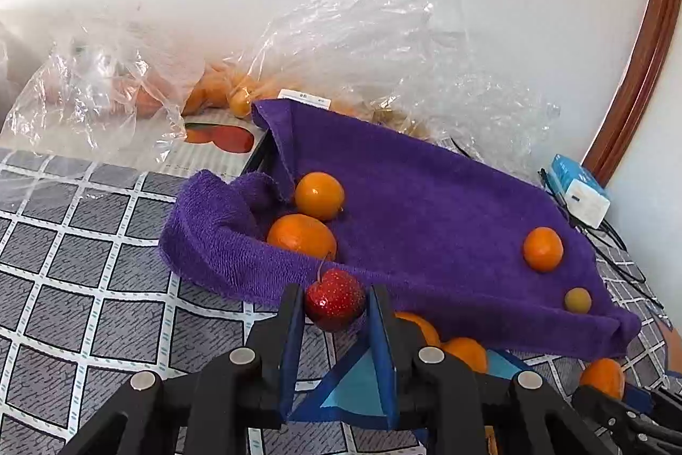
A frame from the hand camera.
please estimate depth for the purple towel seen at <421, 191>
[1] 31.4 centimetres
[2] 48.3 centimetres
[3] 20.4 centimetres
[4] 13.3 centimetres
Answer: 1
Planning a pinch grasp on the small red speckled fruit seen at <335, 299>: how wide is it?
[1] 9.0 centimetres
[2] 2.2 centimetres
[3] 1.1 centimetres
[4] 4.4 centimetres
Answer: 2
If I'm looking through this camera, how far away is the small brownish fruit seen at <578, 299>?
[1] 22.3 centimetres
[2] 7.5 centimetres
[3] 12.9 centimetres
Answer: 1
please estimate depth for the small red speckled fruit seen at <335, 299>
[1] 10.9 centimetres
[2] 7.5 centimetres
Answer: 1
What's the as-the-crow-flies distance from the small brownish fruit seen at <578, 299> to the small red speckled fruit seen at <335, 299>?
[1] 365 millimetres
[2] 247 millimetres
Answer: 2
